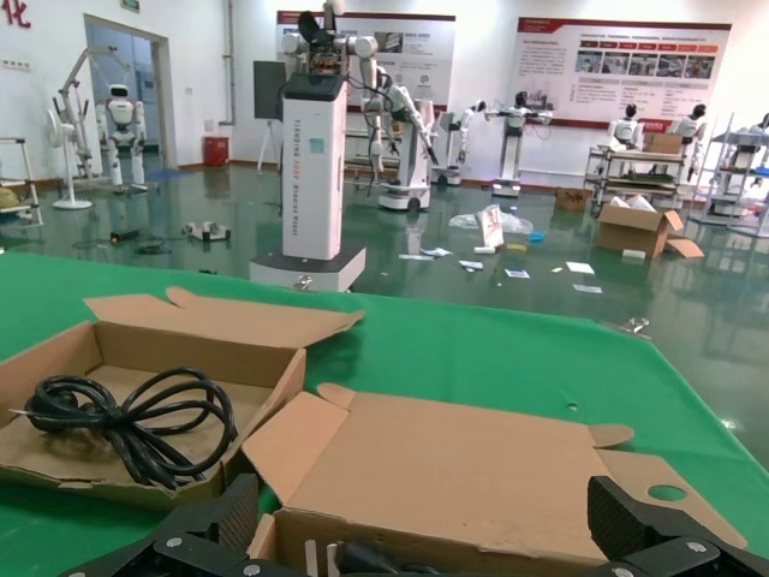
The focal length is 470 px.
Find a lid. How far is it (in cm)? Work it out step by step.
Position in the image: (238, 321)
Edge pixels: (88, 299), (338, 332)
Span in pixels = √((338 - 88)² + (332 - 299)²) = 252 px
Actual span ≈ 31.3 cm
Distance = focal length × actual span / span in pixels = 470 × 31.3 / 252 = 58.4 cm
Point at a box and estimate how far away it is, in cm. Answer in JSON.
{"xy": [246, 345], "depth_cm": 50.6}
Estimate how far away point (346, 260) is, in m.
2.74
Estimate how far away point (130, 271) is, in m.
0.84
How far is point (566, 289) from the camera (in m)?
3.37
